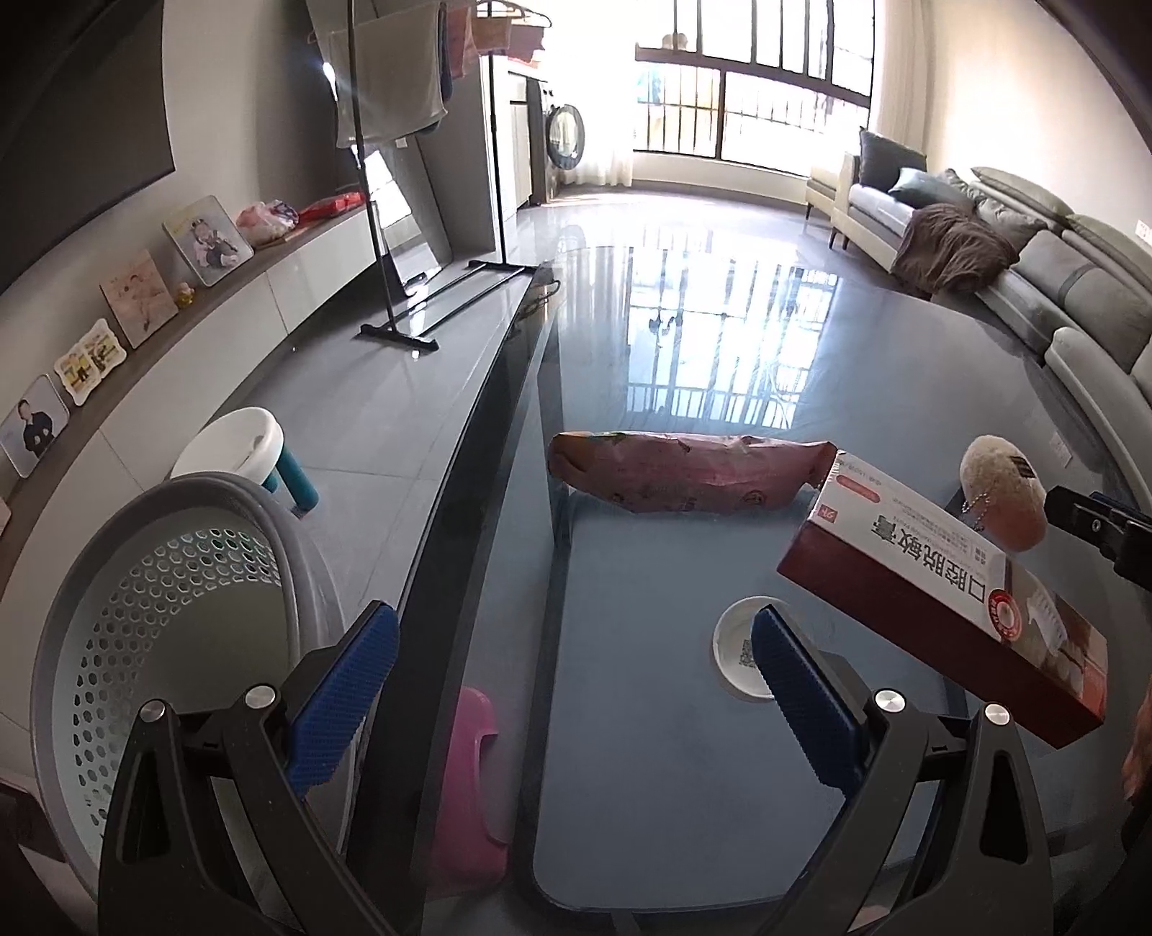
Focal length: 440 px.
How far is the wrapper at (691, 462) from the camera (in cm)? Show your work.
Real span ≈ 3.3 cm
Edge pixels: (690, 512), (692, 434)
Span in the image = √((692 - 690)² + (512 - 434)²) = 78 px
Distance from the camera = focal length · real span / span in the image = 440 · 3.3 / 78 = 18.6 cm
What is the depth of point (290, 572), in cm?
14.4
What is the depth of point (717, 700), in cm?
13.9
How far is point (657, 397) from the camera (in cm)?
26.1
